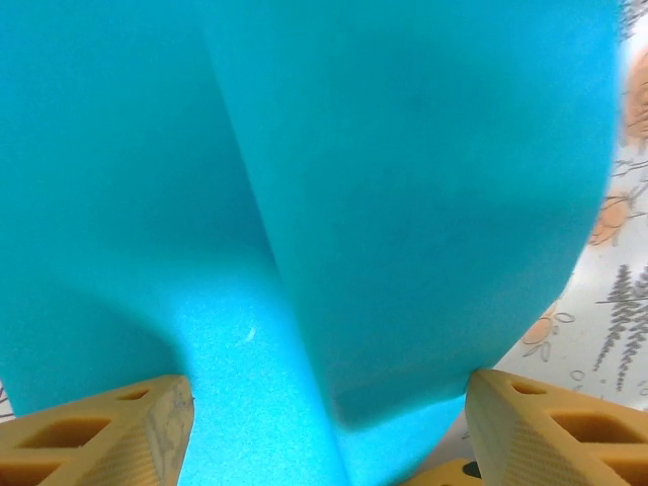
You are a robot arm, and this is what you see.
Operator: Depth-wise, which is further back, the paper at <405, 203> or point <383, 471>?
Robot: Point <383, 471>.
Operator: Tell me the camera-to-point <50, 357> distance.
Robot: 8.5 cm.
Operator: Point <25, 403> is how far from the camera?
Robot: 8.6 cm.
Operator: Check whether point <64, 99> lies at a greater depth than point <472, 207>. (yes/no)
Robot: No.
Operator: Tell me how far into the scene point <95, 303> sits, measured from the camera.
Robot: 8.4 cm.
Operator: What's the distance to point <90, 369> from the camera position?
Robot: 8.9 cm.
